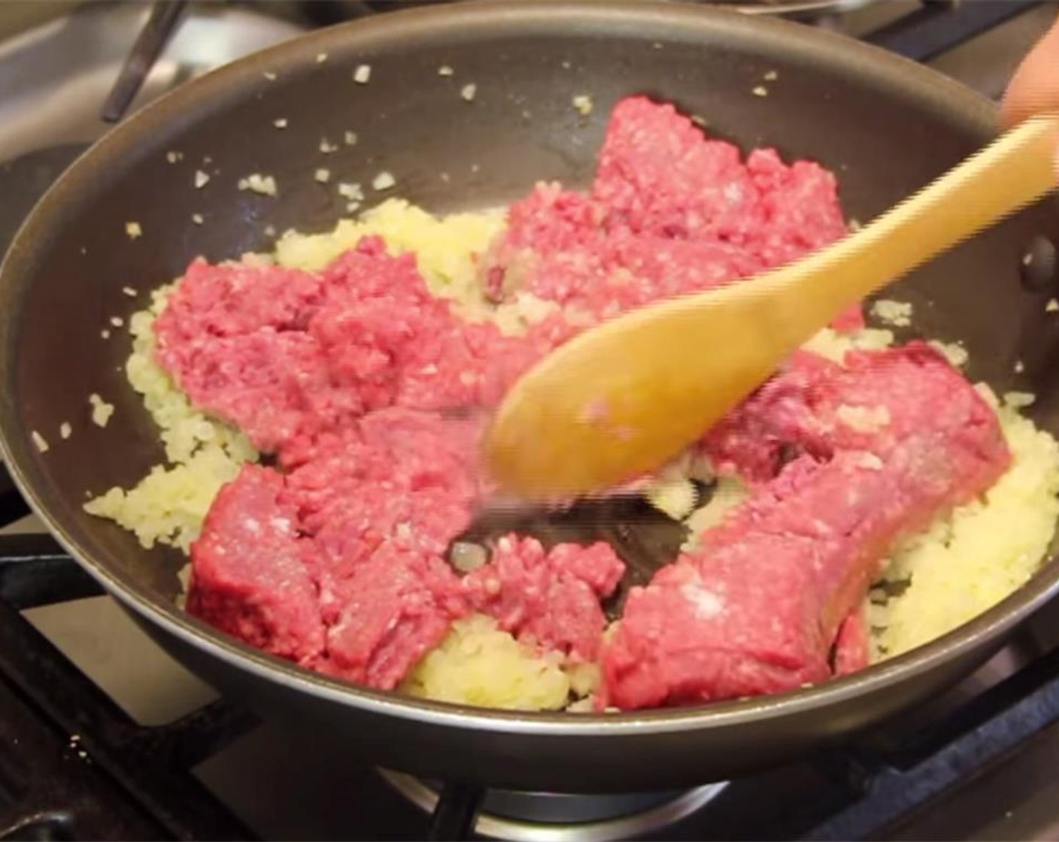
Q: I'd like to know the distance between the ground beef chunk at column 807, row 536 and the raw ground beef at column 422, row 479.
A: 96 millimetres
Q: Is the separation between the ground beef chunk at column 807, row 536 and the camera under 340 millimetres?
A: no
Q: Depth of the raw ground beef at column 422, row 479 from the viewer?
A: 498 millimetres
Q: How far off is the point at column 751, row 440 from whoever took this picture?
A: 509 millimetres
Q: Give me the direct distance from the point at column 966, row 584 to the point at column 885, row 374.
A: 61 millimetres
